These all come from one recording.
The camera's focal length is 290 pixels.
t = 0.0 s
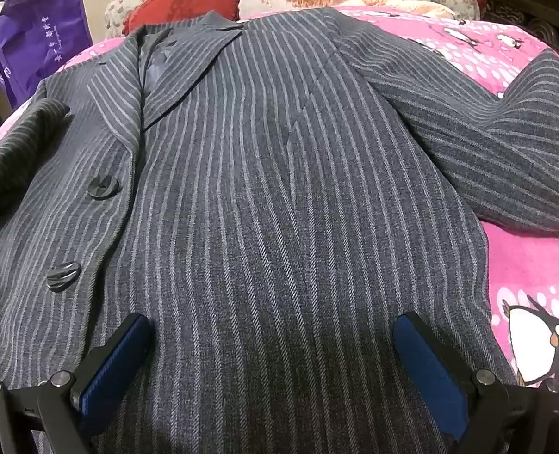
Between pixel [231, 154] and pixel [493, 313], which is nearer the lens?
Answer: Pixel [493, 313].
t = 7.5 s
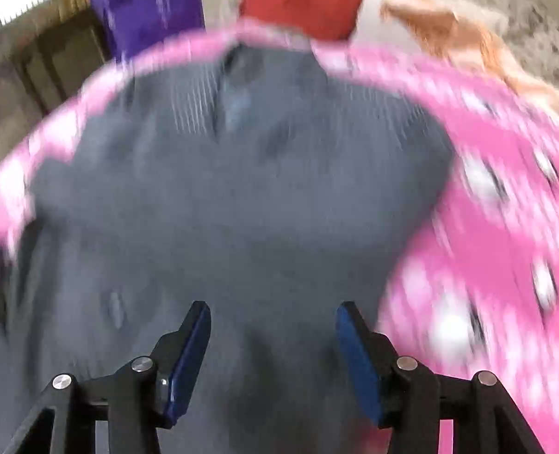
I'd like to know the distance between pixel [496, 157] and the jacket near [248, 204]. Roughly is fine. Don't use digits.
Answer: Two hundred fifty millimetres.
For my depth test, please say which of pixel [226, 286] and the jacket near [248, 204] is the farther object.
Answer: The jacket near [248, 204].
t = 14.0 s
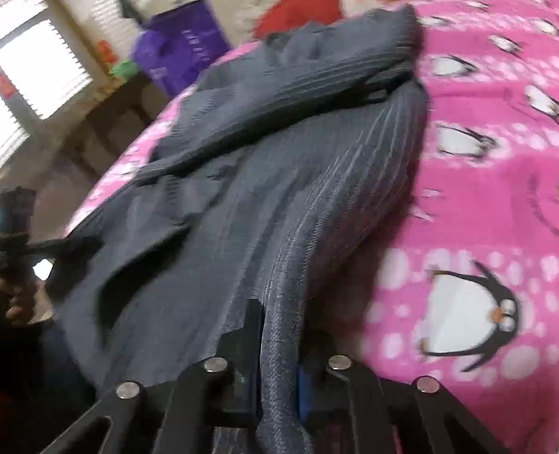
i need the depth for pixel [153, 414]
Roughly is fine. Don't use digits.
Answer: Sixty-one millimetres.
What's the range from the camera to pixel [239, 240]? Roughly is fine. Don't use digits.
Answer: One hundred ninety-five millimetres.
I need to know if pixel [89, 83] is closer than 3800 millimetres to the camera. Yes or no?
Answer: Yes.
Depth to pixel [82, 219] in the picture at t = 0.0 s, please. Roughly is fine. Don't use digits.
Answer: One hundred thirty-five millimetres.
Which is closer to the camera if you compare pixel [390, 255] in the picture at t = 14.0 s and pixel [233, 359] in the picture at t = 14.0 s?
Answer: Pixel [233, 359] in the picture at t = 14.0 s.
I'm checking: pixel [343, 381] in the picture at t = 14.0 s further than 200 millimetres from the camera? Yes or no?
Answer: No.
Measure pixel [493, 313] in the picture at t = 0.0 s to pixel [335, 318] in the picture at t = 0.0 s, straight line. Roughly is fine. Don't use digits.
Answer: Seventy-eight millimetres.
